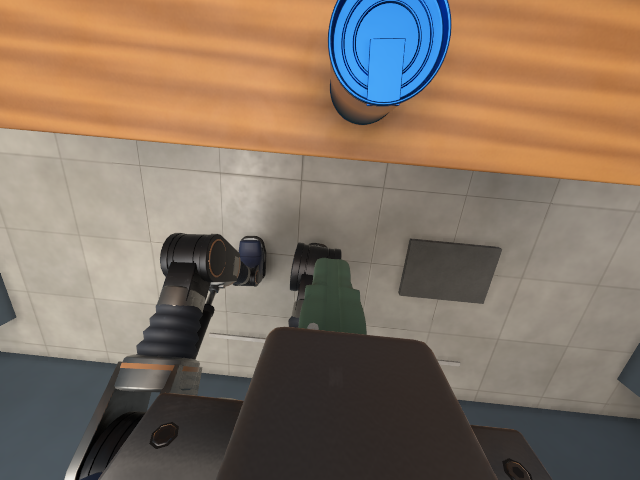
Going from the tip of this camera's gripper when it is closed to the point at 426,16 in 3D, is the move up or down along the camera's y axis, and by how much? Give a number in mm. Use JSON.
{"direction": "up", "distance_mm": 107}

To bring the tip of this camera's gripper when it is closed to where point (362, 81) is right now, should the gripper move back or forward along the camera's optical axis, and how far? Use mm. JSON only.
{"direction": "back", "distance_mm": 60}

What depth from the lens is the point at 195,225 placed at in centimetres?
100.0

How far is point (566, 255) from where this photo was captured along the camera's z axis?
969mm

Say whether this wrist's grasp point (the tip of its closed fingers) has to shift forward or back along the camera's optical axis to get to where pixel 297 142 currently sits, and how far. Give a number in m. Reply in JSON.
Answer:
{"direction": "forward", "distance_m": 0.020}

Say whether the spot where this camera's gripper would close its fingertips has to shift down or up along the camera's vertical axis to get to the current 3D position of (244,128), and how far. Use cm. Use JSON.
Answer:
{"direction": "up", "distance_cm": 10.2}

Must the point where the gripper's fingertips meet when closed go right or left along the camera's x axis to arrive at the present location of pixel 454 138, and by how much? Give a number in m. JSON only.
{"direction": "right", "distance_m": 0.089}

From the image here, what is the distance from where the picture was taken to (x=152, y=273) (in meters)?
1.08

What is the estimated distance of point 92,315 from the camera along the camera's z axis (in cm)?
116.6

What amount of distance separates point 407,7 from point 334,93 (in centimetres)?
5.4

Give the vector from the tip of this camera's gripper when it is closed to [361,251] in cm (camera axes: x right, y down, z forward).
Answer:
(15.7, 2.6, 83.5)

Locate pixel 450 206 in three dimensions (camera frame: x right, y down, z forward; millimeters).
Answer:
(479, -123, 929)

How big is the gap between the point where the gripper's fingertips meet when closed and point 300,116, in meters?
0.11

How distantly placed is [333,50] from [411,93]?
0.120 feet

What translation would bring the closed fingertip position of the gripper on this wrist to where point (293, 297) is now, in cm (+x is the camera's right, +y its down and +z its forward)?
(-12.1, 22.6, 91.8)

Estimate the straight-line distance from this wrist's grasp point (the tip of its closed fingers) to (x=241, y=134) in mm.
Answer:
120

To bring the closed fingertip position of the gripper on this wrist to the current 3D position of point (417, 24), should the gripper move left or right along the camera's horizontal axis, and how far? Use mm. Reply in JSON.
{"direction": "right", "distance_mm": 31}

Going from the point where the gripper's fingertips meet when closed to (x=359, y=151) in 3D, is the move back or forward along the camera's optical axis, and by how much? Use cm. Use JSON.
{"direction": "forward", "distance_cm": 2.0}

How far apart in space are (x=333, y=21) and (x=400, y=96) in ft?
0.13

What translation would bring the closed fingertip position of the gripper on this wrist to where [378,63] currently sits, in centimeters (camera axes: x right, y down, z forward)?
(1.6, -9.2, -6.4)
